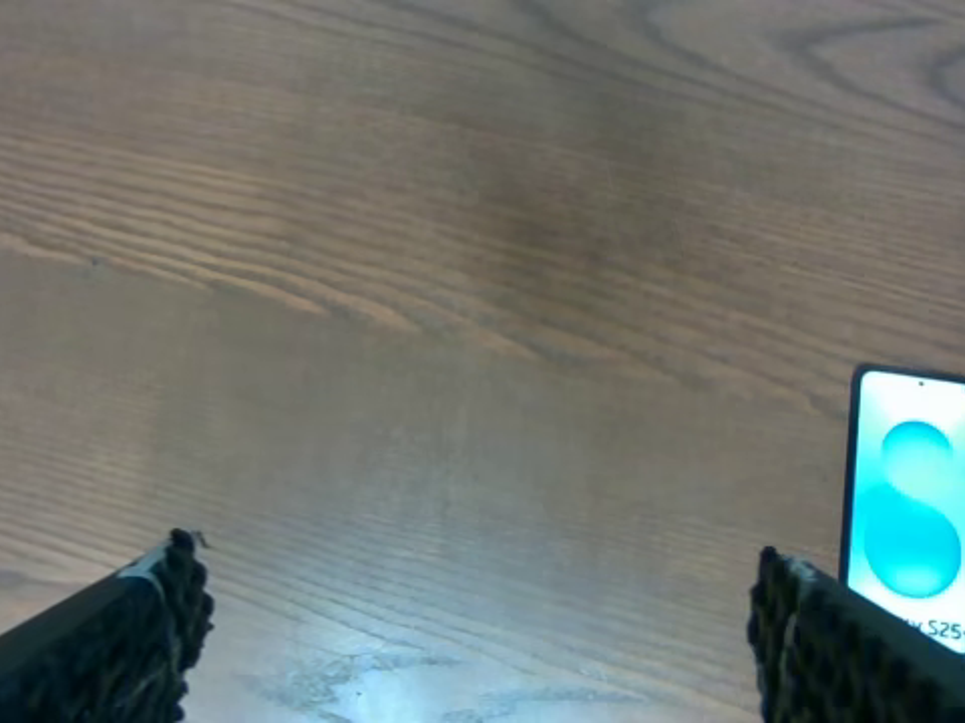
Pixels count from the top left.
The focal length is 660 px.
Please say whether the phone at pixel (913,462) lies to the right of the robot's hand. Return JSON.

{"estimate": true}

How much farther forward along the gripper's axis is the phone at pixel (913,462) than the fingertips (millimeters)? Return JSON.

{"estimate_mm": 245}

